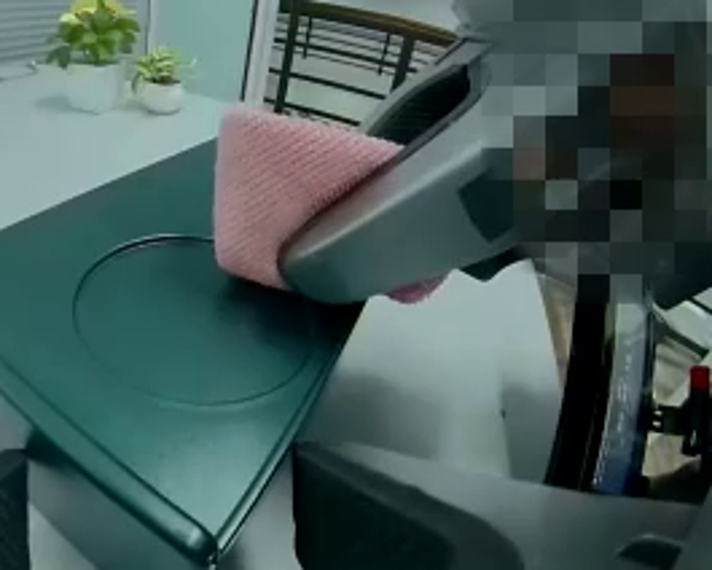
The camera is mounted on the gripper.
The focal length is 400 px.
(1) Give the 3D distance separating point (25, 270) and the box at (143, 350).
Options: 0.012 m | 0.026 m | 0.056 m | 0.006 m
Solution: 0.056 m
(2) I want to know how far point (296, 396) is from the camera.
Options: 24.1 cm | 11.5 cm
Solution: 11.5 cm
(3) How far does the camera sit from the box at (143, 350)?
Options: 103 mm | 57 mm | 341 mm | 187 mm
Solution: 103 mm
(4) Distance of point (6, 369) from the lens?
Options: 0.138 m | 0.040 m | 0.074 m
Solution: 0.074 m
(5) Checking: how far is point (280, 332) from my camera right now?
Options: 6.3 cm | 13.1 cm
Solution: 13.1 cm
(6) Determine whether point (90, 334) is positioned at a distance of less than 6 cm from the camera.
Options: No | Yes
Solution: No
